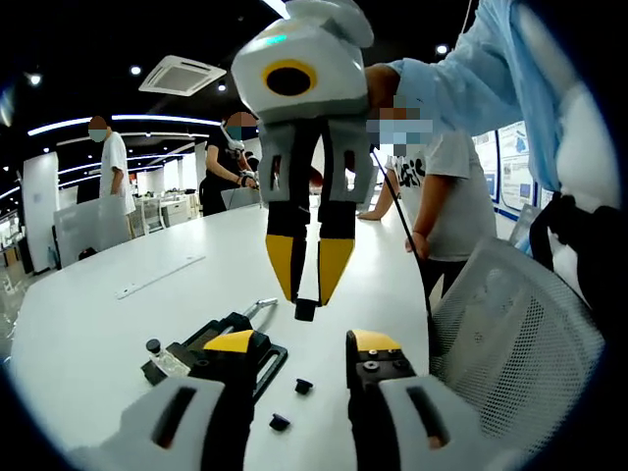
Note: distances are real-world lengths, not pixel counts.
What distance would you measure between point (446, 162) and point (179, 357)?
0.74m

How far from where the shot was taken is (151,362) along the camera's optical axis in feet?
0.47

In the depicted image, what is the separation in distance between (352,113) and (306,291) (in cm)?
32.0

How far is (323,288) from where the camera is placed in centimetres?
12.9

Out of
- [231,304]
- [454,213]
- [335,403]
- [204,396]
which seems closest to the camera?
[204,396]

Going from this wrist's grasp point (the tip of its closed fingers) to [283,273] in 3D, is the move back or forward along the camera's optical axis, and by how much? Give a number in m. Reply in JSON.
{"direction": "forward", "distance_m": 0.022}

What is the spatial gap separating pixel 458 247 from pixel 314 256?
53.0cm

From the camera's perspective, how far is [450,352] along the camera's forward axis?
0.19m

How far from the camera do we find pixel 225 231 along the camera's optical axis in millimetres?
839

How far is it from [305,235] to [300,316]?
0.06m

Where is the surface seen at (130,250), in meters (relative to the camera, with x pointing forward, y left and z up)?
(0.618, 0.732, -0.047)

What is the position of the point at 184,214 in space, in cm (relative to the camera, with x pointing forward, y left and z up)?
(325.9, 224.2, 45.2)

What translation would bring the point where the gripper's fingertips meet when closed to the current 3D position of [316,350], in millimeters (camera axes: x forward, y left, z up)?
(120, -6, -83)

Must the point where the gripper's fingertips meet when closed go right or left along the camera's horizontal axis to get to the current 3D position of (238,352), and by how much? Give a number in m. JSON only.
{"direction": "left", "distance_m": 0.035}

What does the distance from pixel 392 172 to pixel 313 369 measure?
32.33 inches

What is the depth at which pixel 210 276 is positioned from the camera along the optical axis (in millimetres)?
439

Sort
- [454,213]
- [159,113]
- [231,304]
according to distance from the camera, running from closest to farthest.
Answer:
[231,304], [454,213], [159,113]

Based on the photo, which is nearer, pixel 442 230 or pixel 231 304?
pixel 231 304

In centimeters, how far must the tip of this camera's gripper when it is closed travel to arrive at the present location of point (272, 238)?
6.9

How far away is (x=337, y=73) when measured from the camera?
77 millimetres

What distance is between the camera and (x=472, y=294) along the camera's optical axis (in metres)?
0.21

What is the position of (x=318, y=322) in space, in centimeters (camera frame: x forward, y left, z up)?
(29.3, -1.5, -12.5)

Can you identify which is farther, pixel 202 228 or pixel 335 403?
pixel 202 228

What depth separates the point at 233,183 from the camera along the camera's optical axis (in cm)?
149.9

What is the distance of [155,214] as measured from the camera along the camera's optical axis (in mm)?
2546

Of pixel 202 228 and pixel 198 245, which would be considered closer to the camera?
pixel 198 245

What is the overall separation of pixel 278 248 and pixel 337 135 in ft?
0.27
